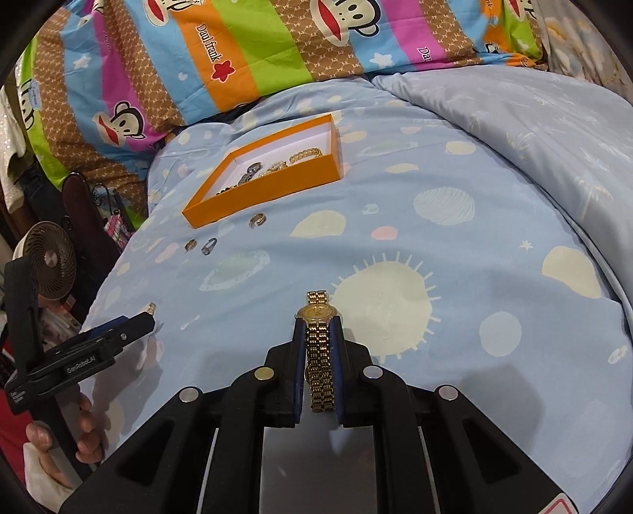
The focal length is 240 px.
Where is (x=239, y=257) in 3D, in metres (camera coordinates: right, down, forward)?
(-0.071, -0.008, 0.214)

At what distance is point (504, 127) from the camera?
0.164 meters

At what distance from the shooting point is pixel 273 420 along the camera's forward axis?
0.065 meters

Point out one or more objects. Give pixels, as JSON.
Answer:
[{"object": "small round fan", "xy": [49, 260]}, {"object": "striped quilt", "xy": [245, 51]}]

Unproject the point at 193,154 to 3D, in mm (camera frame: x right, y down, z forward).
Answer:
(-380, -342, 625)

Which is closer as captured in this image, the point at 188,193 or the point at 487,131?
the point at 487,131

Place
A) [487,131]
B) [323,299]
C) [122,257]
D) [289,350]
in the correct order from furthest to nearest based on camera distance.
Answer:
[122,257] → [487,131] → [323,299] → [289,350]

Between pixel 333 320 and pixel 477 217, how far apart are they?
0.128 m

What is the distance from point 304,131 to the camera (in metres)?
0.386

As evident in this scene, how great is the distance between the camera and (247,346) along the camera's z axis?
14.7cm

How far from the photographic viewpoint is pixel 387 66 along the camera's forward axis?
0.491m

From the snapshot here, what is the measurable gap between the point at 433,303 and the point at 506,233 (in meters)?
0.078

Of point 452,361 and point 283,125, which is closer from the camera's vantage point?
point 452,361

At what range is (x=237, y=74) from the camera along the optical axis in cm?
49.8

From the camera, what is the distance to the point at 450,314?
11.4 cm

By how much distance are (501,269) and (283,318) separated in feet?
0.458

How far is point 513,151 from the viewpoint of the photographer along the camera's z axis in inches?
6.10

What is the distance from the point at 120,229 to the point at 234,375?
69.8 cm
